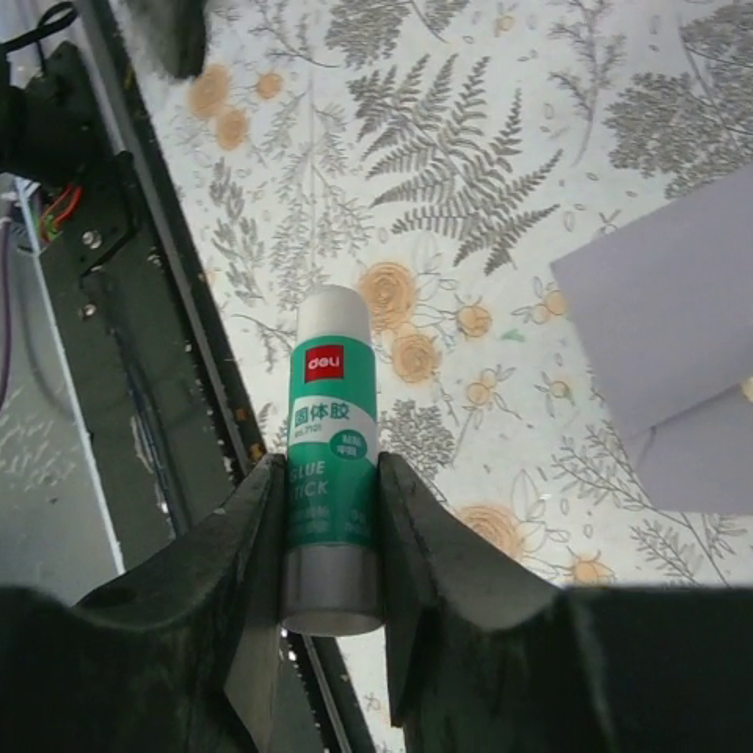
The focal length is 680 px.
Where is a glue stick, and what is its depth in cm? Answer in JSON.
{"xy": [331, 455], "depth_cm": 13.5}
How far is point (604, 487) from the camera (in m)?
0.32
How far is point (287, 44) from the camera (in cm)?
44.4
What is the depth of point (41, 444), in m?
0.55
